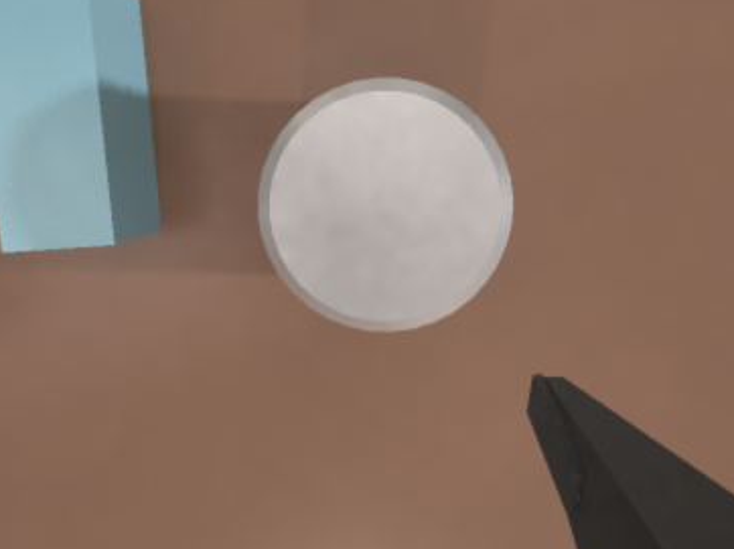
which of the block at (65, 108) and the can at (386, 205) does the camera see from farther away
The block.
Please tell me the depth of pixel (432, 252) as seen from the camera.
Around 212 millimeters.
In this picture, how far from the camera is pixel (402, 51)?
Around 310 millimeters.
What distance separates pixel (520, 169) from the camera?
Around 317 millimeters.
